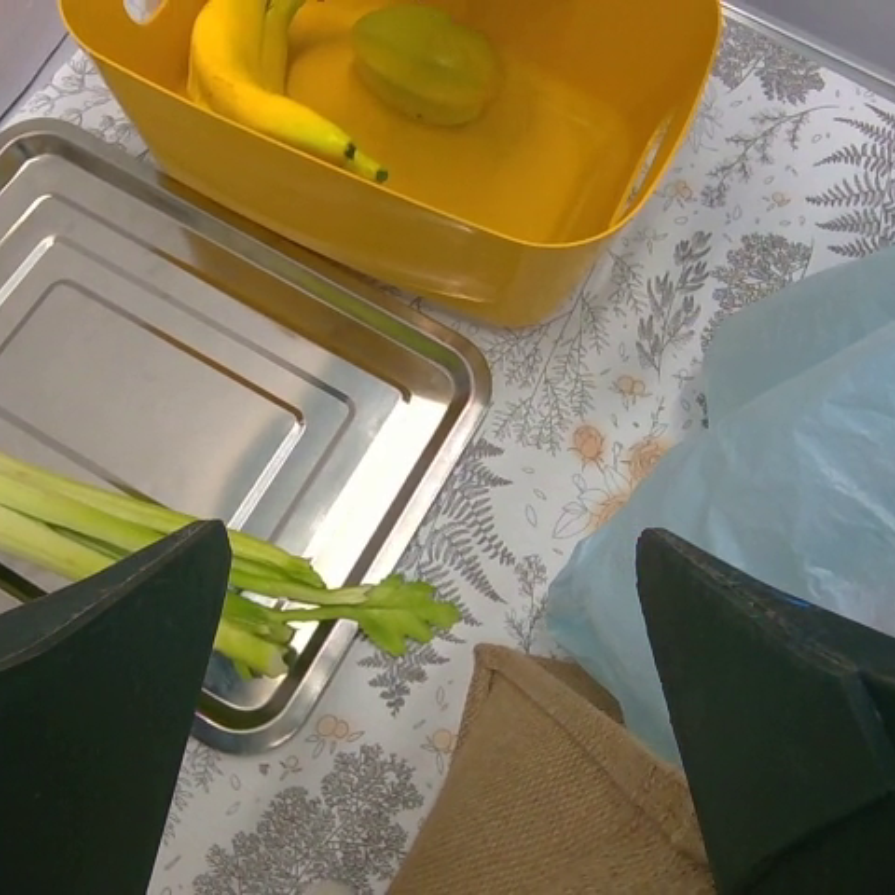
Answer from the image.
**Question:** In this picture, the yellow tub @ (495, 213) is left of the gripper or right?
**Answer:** right

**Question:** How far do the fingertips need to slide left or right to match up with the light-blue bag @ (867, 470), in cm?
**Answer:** 10.8 centimeters right

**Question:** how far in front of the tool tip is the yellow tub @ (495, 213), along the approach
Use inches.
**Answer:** ~13.0 inches

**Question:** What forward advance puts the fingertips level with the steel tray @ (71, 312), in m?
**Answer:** ~0.257 meters

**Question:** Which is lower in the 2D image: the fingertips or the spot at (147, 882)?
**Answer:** the spot at (147, 882)

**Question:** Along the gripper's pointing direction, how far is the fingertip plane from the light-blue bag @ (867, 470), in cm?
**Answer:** ~3.1 centimeters

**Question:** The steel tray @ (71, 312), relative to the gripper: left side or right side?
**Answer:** left

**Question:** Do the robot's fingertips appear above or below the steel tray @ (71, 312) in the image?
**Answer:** below

